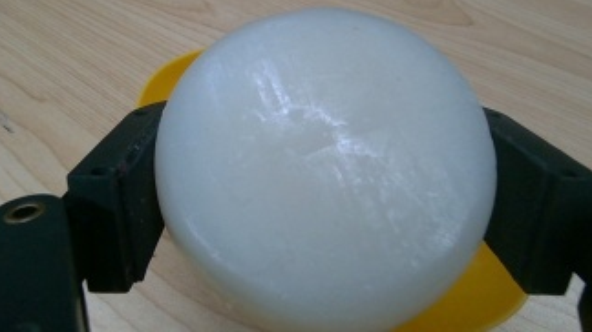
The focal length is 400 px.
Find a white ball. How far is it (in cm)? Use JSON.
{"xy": [326, 154], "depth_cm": 7.1}
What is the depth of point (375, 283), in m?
0.065
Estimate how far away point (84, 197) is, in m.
0.068
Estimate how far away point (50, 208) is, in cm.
6.6
